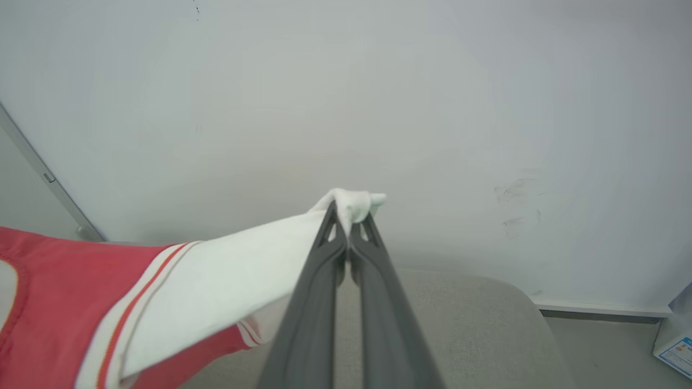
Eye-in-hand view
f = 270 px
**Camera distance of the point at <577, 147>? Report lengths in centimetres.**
50.7 centimetres

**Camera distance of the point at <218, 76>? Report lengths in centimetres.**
55.5 centimetres

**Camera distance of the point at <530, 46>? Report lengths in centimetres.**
43.4 centimetres

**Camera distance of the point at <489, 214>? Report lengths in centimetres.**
62.4 centimetres

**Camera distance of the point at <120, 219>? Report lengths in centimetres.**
89.3 centimetres

